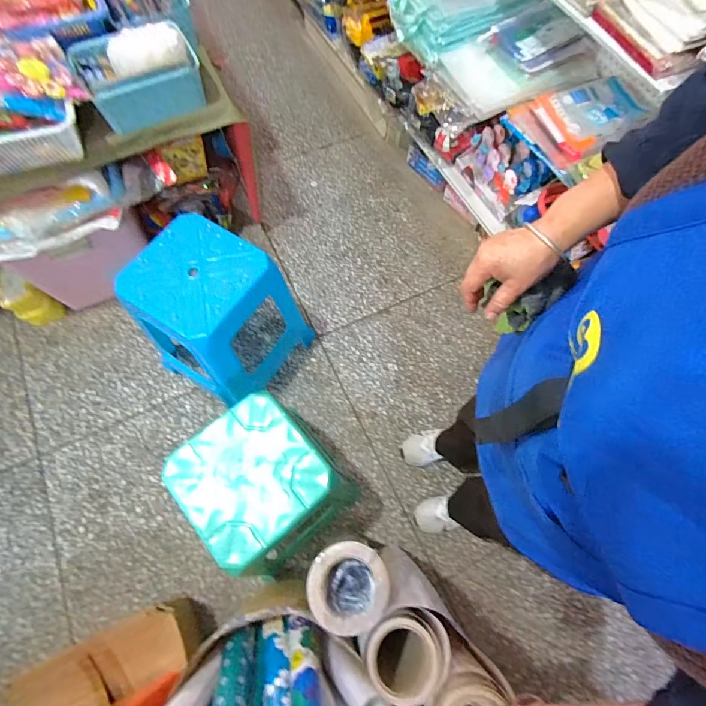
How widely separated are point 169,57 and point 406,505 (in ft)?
4.35

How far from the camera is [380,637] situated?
0.54 meters

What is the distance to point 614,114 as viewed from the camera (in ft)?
3.31

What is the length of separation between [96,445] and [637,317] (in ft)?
4.63

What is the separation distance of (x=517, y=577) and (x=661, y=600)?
1.08 metres

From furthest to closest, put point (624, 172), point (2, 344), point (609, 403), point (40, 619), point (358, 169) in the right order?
point (358, 169) > point (2, 344) > point (40, 619) > point (624, 172) > point (609, 403)

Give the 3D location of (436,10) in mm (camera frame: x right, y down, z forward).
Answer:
(234, -959, 1076)

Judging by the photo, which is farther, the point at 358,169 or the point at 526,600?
the point at 358,169

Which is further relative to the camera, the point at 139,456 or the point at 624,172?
the point at 139,456

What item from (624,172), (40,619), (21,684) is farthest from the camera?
(40,619)

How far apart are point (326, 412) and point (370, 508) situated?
0.32m

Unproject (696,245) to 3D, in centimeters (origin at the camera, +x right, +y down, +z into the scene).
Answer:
(16.6, -5.2, 18.5)

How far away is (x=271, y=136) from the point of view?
165.1 cm

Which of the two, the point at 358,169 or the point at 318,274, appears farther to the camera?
the point at 358,169

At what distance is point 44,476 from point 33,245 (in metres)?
0.69

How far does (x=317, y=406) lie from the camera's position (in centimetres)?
126.0

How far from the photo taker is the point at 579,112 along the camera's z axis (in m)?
1.01

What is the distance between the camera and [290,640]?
65.5 cm

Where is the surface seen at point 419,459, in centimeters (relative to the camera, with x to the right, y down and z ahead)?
(20.1, 32.5, 116.9)

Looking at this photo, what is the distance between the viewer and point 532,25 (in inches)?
41.68

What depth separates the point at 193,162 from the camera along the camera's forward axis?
1.22m

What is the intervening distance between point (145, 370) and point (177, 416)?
20.0 centimetres

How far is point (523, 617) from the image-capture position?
1.06 metres
